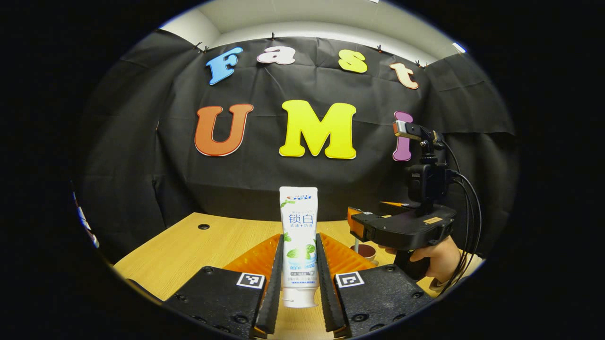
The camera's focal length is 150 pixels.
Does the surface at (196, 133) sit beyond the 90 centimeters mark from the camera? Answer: No
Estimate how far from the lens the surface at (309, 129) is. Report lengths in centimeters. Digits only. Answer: 62.4
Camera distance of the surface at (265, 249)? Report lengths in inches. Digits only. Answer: 4.2
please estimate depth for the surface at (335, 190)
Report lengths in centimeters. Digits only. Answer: 65.7
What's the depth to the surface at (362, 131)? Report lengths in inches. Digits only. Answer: 25.3
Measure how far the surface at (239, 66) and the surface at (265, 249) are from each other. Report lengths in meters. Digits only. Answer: 0.914
